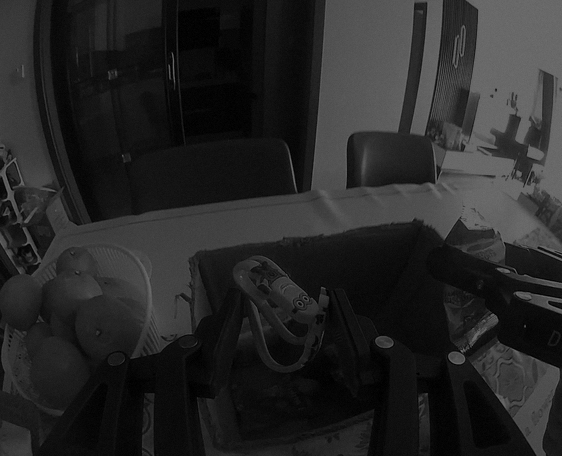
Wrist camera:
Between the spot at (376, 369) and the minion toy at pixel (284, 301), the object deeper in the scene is the minion toy at pixel (284, 301).
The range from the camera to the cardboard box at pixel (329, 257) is 22.4 cm.
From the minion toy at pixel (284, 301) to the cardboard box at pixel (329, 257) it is 12.8 cm.
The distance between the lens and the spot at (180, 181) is 49.6 cm.
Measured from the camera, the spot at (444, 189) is 62.6 cm away.
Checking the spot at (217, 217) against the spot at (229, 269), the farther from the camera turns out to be the spot at (217, 217).
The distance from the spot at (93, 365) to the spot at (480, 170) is 358.6 cm.
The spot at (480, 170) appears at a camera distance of 235.8 cm.
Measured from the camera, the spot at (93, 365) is 16.2 cm away.
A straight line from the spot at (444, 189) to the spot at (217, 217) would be 63.6 cm long.
